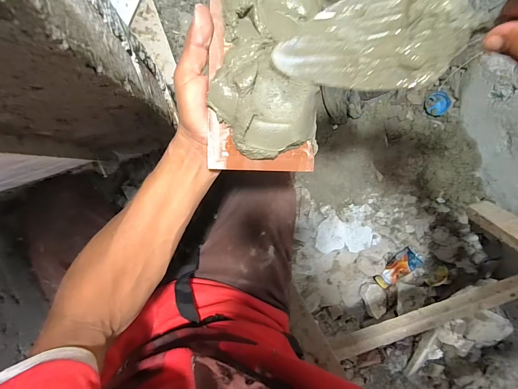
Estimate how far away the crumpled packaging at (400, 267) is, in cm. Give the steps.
Endpoints: (375, 282), (417, 254)
Physical span: about 14.1 cm
Span in the image = sqrt((417 - 375)^2 + (282 - 254)^2) = 50 px
Focal length: about 290 px
Depth = focal length * physical span / span in the image = 290 * 14.1 / 50 = 81.8 cm
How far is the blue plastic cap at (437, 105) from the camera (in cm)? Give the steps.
Endpoints: (423, 103), (451, 103)
Physical span: about 7.5 cm
Span in the image = 451 - 423 = 28 px
Depth = focal length * physical span / span in the image = 290 * 7.5 / 28 = 77.7 cm
